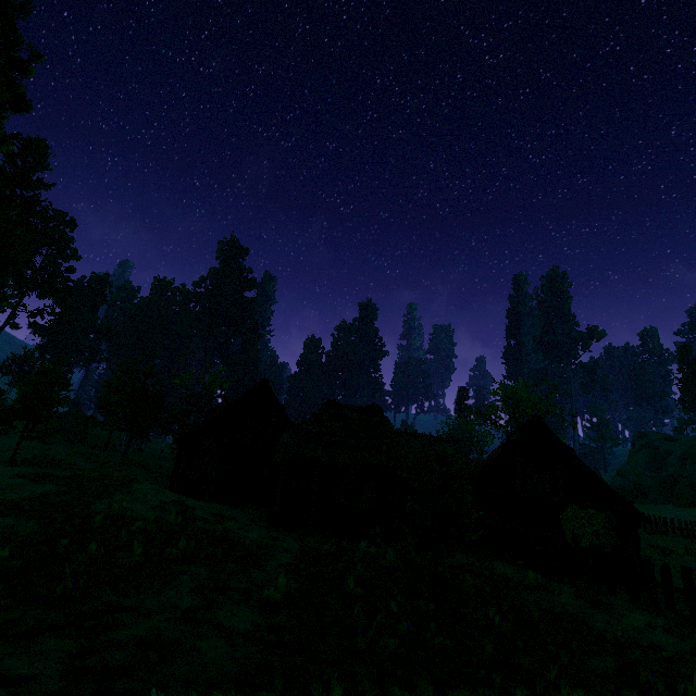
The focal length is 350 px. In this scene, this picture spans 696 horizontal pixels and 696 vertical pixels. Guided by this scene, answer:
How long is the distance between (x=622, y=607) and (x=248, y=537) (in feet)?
37.3

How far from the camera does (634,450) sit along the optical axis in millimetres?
64938

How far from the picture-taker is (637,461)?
6059 centimetres

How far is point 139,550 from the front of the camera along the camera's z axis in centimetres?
803

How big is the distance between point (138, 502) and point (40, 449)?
2258 centimetres

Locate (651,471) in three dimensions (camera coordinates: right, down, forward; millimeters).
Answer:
(51042, 20727, 58438)

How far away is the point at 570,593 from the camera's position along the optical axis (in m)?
10.5

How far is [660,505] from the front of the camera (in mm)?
47812

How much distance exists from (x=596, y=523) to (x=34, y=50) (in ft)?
159

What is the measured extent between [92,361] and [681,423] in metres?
121

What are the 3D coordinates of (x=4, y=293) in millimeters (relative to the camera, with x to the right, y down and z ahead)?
(-42734, -6840, 43344)

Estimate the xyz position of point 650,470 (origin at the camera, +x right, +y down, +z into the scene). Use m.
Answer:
(51.05, 20.62, 58.66)

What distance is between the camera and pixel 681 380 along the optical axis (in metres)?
63.6

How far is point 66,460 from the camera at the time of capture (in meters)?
25.9

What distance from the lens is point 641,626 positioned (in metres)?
8.48

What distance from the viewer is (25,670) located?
14.2 ft
